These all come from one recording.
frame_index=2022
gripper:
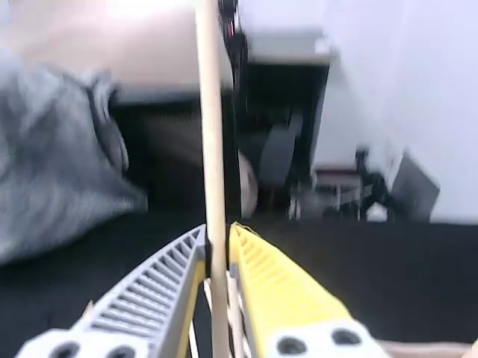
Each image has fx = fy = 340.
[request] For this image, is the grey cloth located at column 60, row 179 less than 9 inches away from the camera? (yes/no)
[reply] No
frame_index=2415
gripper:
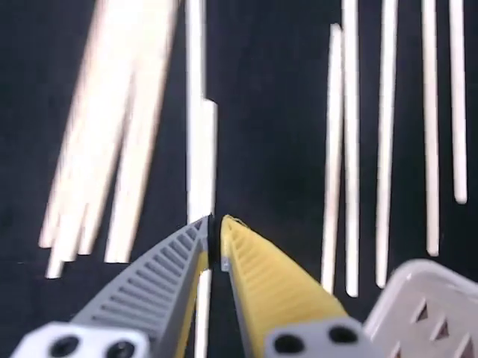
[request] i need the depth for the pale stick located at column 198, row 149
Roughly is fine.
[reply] The range from the camera to the pale stick located at column 198, row 149 is 7 inches.
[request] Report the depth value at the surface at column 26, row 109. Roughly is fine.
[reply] The depth of the surface at column 26, row 109 is 7 inches.
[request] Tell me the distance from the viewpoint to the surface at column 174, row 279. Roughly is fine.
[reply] In this image, the depth of the surface at column 174, row 279 is roughly 4 inches.
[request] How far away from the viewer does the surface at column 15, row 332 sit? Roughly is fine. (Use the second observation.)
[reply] The photo places the surface at column 15, row 332 at a depth of 8 inches.
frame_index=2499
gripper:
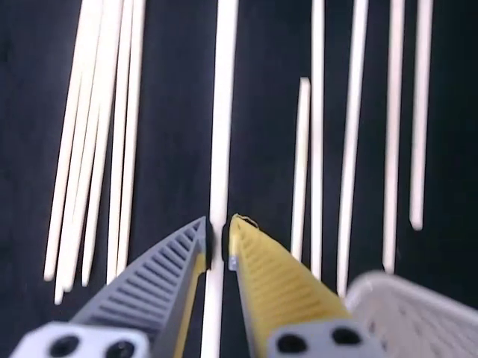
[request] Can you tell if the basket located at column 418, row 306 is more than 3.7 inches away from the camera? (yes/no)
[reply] Yes
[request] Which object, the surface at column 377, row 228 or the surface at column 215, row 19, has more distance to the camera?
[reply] In this photo, of the surface at column 377, row 228 and the surface at column 215, row 19, the more distant one is the surface at column 377, row 228.
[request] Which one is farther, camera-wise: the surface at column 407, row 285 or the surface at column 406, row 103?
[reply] Depth comparison of the surface at column 407, row 285 and the surface at column 406, row 103: the farther is the surface at column 407, row 285.
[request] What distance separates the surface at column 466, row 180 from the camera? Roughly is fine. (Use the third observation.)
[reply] Seen from the camera, the surface at column 466, row 180 lies at a depth of 8 inches.
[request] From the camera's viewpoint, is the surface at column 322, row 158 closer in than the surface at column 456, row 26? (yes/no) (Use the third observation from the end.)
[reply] No
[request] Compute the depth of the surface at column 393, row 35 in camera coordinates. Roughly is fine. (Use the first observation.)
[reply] By my estimate, the surface at column 393, row 35 is 55 inches from the camera.
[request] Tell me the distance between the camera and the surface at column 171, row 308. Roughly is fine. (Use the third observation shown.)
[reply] The surface at column 171, row 308 appears at a camera distance of 3 inches.
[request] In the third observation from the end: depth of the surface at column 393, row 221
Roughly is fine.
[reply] The distance from the camera to the surface at column 393, row 221 is 21 inches.
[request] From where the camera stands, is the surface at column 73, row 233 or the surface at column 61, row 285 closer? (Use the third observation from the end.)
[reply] Of the surface at column 73, row 233 and the surface at column 61, row 285, the lower depth value goes to the surface at column 61, row 285.
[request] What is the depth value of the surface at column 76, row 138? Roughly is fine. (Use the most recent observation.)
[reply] Seen from the camera, the surface at column 76, row 138 lies at a depth of 7 inches.
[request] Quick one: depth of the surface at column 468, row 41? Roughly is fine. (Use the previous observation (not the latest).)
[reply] From where the picture was taken, the surface at column 468, row 41 is about 7 inches away.
